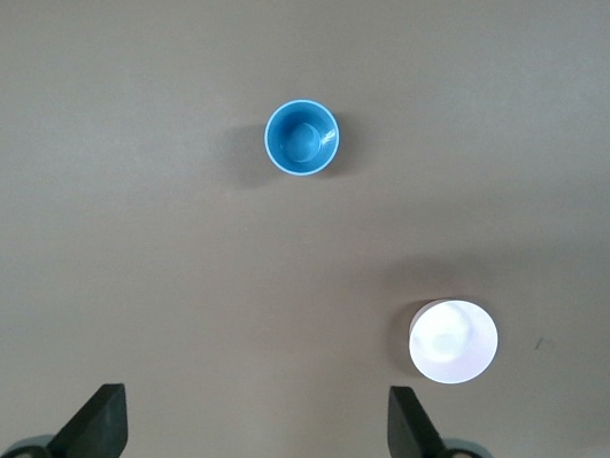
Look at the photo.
Seen from the camera, the spot at (6, 66) lies at a depth of 580 mm.
Relative to the camera, the spot at (507, 33) sits at a depth of 591 mm.
Between the spot at (507, 33) and the spot at (511, 126), the distance is 118 mm.
The distance from the camera to the spot at (511, 126) is 608 mm.
By my estimate, the spot at (245, 36) is 583 mm from the camera.
The distance from the camera to the spot at (269, 362) is 646 mm.
The depth at the spot at (411, 255) is 629 mm.
